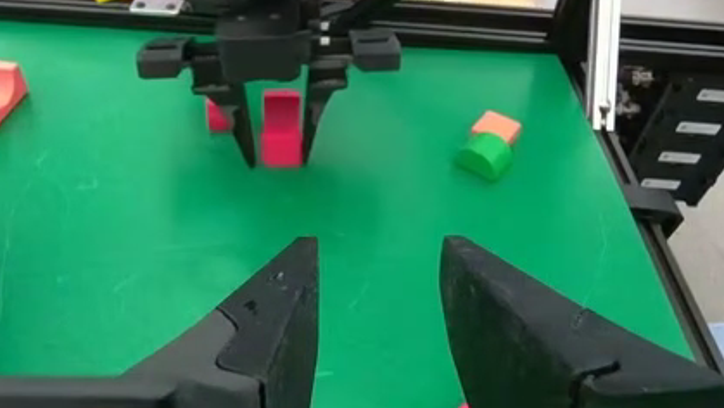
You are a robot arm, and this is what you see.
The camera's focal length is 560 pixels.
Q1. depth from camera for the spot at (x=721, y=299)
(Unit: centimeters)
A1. 145.5 cm.

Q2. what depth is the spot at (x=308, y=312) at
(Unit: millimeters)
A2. 87 mm.

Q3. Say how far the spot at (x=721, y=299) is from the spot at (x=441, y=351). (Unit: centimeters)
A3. 139.5 cm.

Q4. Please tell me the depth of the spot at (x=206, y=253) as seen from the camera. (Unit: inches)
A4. 15.0 in.

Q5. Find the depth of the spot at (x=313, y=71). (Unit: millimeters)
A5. 388 mm.

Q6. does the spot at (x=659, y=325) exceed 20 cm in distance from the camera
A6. Yes.

